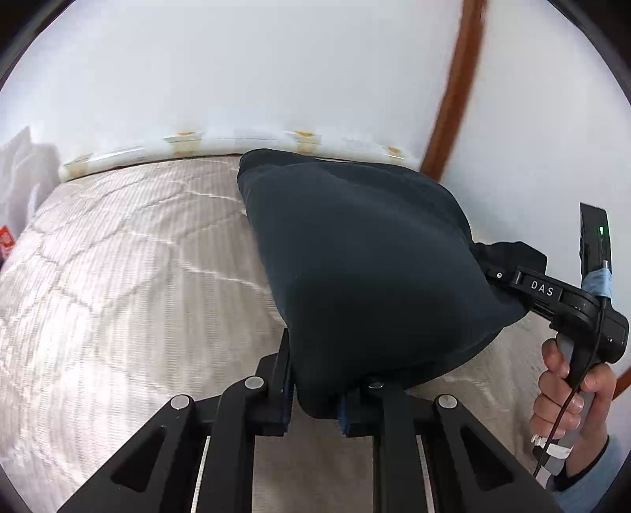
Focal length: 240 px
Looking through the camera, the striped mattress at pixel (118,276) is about 182 millimeters away.
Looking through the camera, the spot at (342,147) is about 485 millimeters away.
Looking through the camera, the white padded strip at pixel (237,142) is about 406 millimeters away.
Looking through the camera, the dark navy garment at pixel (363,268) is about 104 millimeters away.
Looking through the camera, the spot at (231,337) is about 170 millimeters away.
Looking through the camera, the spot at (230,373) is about 149 millimeters away.
